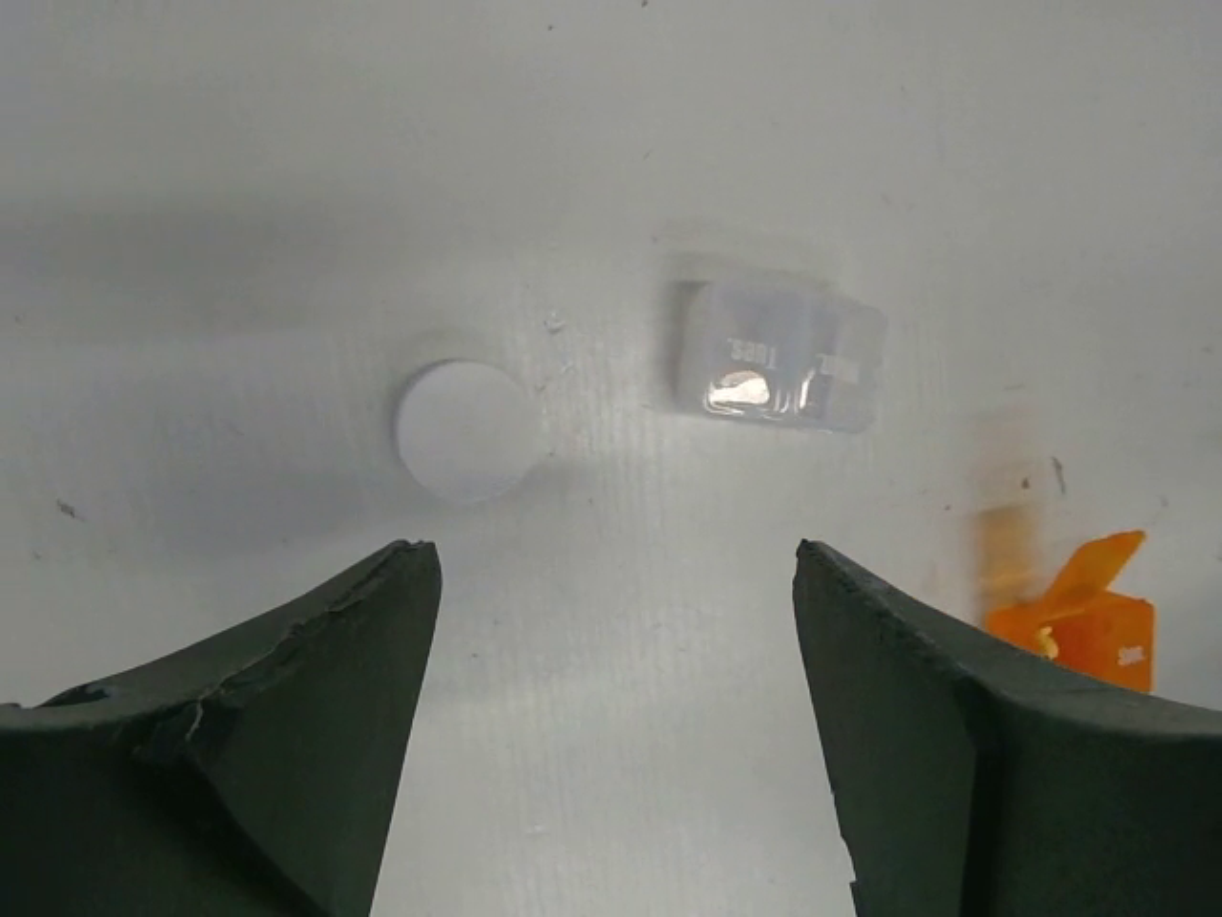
Edge to edge, how wide is the white cap @ (463, 430)? Don't use digits.
Answer:
Four centimetres.
For this image, determine the depth of the orange cup @ (1079, 616). Don't use digits.
Answer:
Twenty-six centimetres.
Distance from the white cap @ (463, 430) to the orange cup @ (1079, 616)? Don't use digits.
Answer:
Twenty-two centimetres.
